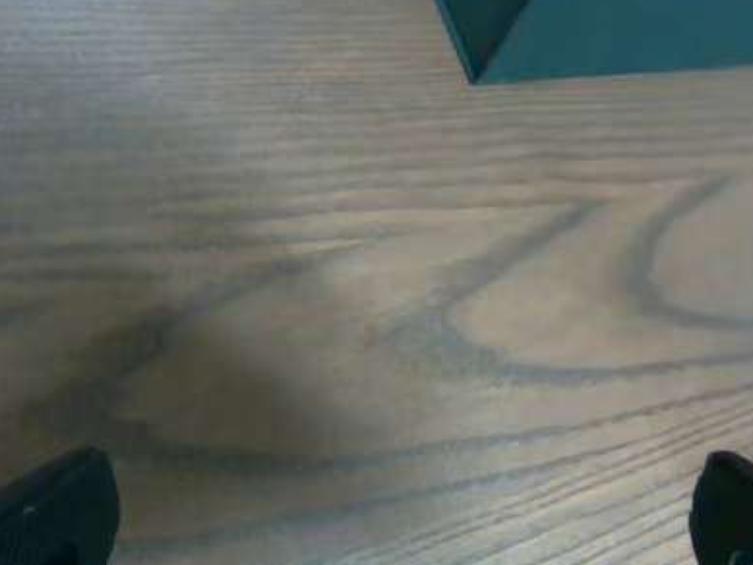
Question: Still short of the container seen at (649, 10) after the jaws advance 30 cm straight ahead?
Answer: nope

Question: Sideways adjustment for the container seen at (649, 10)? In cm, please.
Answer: right: 10.6 cm

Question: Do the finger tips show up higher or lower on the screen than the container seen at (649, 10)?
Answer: lower

